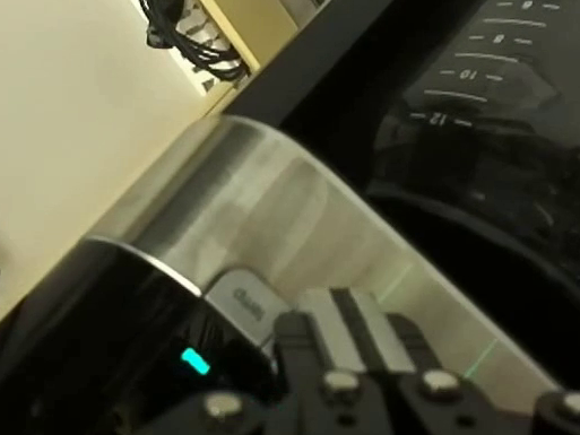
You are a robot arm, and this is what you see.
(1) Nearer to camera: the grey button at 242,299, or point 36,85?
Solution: The grey button at 242,299.
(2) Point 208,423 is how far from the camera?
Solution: Around 4.5 inches.
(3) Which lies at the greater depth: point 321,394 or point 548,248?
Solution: Point 548,248.
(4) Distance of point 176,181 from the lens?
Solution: Around 7.7 inches.
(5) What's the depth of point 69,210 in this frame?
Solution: Around 21.1 inches.
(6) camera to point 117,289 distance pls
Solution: Around 6.8 inches.
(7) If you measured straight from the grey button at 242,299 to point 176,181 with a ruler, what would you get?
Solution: Around 1.5 inches.
